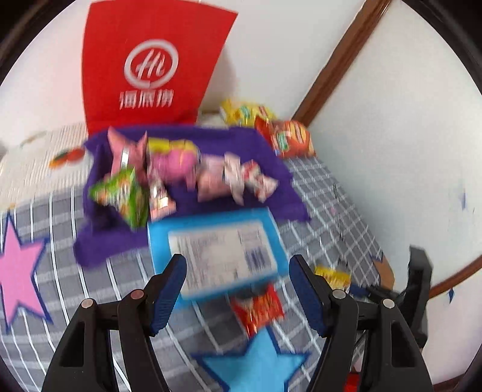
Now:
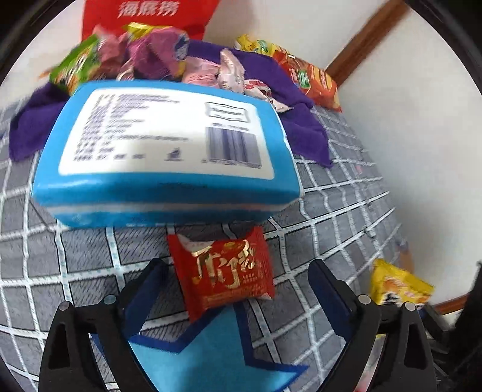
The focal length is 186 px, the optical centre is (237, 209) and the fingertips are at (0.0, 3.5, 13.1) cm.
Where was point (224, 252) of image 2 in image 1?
[259, 304]
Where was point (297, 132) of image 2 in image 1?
[284, 212]
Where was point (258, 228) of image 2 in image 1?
[271, 284]
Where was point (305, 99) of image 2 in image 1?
[287, 173]
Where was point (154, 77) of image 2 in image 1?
[179, 187]
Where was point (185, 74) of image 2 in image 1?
[199, 176]
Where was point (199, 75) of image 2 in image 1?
[212, 179]
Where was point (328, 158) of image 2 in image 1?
[307, 216]
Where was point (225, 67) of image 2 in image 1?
[229, 171]
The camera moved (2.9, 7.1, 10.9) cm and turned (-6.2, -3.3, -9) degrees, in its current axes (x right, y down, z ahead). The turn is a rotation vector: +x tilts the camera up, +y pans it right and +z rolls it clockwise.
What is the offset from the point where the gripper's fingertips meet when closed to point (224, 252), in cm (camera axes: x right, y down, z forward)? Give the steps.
Match in image 1: (259, 304)
Lens distortion: significant, but it mostly cancels in the depth
Without the rotation = (259, 304) rotated by (6.2, 3.3, 9) degrees = (256, 283)
Shift in x = 256 − 224 = 32 px
Pixels from centre = 256 − 237 = 19 px
Depth = (focal length × move right − pixels from centre × move ahead) ÷ shift = (186 × 2.9 − 19 × 10.9) ÷ 32 = (539.4 − 207.1) ÷ 32 = 332.3 ÷ 32 = 10.4 cm
Right of the camera = (x − centre x) × depth ÷ focal length = (224 − 237) × 10.4 ÷ 186 = -0.7 cm
Down from the camera = (y − centre y) × depth ÷ focal length = (252 − 209) × 10.4 ÷ 186 = 2.4 cm
From the fingertips = (right, down, depth) − fingertips = (-0.7, 2.4, 10.4) − (0.0, 3.5, 13.1) = (-0.7, -1.1, -2.7) cm
If I closed now, would that point be between the fingertips? maybe
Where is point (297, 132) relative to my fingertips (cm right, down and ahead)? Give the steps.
Match in image 1: (284, 212)
Lens distortion: too large to triangulate
Depth ≈ 18.4 cm
Right of the camera ≈ 6.6 cm
Down from the camera ≈ -8.4 cm
From the fingertips = (right, down, depth) − fingertips = (6.6, -8.4, 18.4) − (0.0, 3.5, 13.1) = (6.6, -11.9, 5.3) cm
If I closed now, would that point be between the fingertips? no
